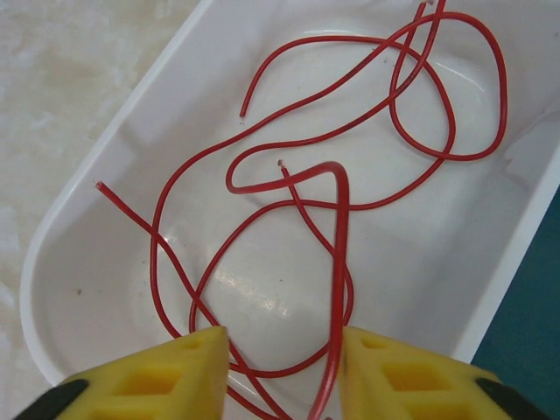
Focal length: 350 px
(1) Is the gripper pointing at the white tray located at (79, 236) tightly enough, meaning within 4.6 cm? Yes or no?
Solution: no
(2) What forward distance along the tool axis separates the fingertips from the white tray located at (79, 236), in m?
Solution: about 0.066 m
